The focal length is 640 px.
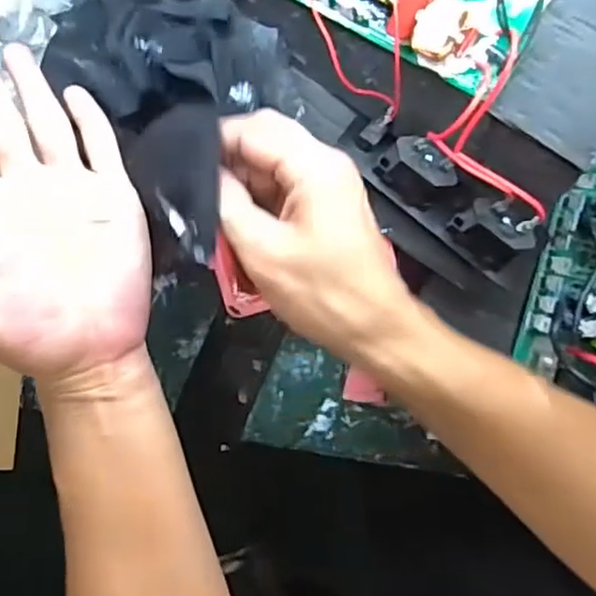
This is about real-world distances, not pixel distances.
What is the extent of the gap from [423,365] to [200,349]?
27.3 cm

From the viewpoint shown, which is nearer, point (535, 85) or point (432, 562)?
point (535, 85)

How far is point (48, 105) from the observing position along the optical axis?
0.296m

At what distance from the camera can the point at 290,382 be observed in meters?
0.543

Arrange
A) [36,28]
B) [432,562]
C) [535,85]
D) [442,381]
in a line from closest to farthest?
[442,381], [535,85], [36,28], [432,562]

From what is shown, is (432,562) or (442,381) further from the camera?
(432,562)

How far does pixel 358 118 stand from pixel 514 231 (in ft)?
0.380

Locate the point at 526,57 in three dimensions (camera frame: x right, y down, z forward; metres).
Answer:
(0.114, -0.124, 0.330)

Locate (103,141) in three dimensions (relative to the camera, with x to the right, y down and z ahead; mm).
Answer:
(-101, -81, 311)

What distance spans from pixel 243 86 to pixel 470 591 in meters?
0.699

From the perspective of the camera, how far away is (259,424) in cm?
54.5

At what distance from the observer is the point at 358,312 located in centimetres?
27.6

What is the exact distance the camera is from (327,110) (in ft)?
1.368

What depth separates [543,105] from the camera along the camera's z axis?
332mm

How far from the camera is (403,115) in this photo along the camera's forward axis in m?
0.390

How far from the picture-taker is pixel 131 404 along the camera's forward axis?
0.316m

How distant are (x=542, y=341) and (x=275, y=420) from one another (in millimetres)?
211

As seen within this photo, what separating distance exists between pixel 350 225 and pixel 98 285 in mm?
118

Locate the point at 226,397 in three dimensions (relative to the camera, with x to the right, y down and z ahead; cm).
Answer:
(-6.2, 7.7, 53.1)

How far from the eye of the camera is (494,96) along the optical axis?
0.333 metres

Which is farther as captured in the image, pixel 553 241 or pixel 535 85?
pixel 553 241

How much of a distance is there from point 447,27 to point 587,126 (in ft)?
0.275

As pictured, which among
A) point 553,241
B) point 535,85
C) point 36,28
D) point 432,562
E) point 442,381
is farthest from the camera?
point 432,562
